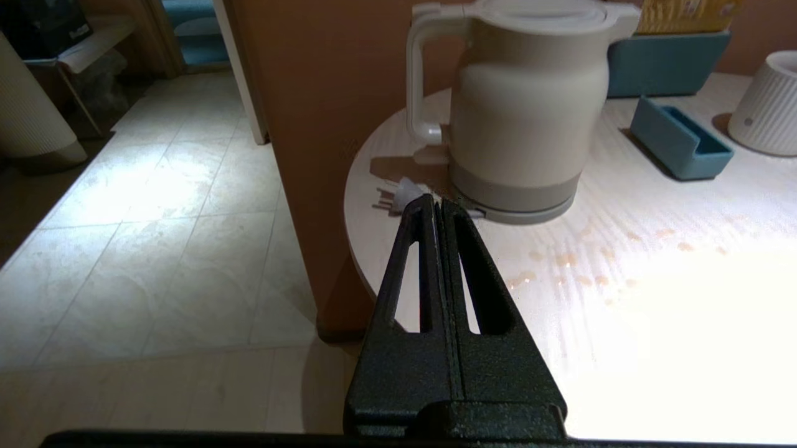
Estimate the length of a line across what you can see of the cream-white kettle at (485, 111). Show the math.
True size ≈ 18.3 cm
Opposite edges: (407, 111), (600, 111)
Apparent size = 600 - 407 = 193 px
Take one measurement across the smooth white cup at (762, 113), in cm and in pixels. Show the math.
True size ≈ 10.4 cm
Opposite edges: (762, 66), (762, 151)
Apparent size = 151 - 66 = 85 px
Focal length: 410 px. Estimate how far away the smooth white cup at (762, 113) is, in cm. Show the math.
Distance from the camera = focal length × true size / apparent size = 410 × 10.4 / 85 = 50.2 cm
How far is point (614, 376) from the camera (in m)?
0.31
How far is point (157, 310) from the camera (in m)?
1.33
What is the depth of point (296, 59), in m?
0.68
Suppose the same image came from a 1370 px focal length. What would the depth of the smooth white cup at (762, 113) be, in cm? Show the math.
Distance from the camera = focal length × true size / apparent size = 1370 × 10.4 / 85 = 167.6 cm
